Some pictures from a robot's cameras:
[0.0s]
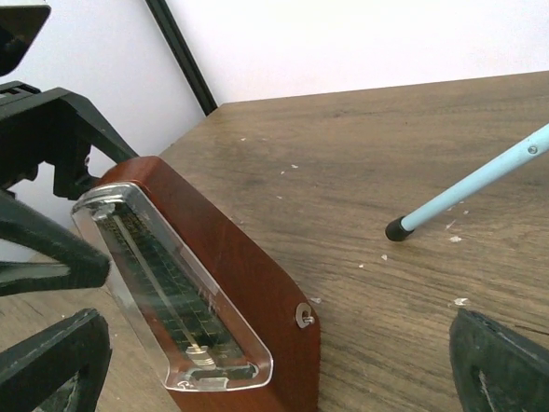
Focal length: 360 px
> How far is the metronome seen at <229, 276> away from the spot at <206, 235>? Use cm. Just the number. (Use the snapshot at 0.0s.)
2.8
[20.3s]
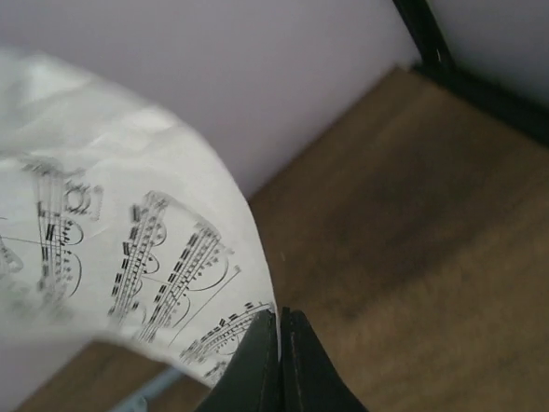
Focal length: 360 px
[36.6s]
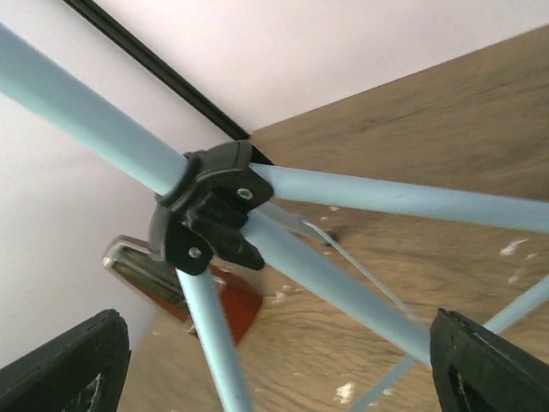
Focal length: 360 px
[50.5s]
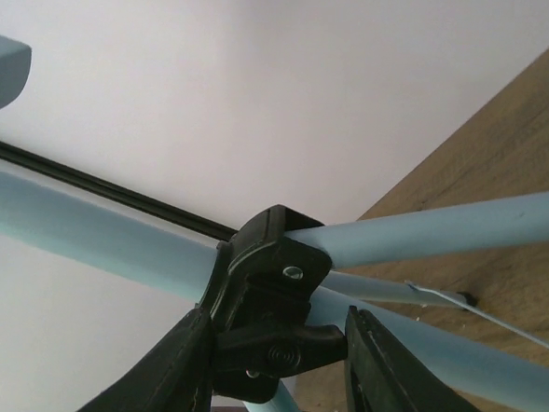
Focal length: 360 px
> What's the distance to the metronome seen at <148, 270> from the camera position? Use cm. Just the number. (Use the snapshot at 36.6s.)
44.6
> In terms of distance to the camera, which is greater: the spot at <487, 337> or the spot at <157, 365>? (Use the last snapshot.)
spot at <487, 337>
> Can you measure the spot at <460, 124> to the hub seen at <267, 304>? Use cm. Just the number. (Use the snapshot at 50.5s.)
50.1
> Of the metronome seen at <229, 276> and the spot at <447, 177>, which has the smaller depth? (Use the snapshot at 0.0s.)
metronome seen at <229, 276>
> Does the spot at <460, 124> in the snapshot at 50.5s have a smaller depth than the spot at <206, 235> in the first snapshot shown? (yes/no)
no
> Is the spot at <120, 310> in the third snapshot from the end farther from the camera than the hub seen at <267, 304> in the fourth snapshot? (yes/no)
yes
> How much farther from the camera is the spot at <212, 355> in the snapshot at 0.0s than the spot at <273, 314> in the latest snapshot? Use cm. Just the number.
11.2
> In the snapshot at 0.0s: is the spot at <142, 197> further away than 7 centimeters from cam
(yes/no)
yes
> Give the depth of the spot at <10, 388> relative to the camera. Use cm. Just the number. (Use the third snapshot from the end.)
78.8
